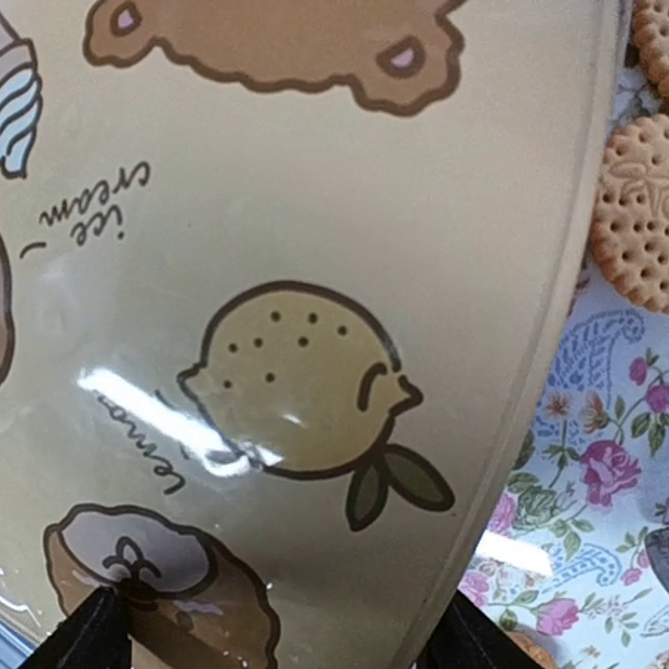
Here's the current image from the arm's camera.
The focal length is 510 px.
The axial distance from the jaws to the round golden cookie at [663, 244] is 1.1 inches.
In this camera frame, the fingers aim at the round golden cookie at [663, 244] once they move up.
Relative to the end effector, the round golden cookie at [663, 244] falls on the right.
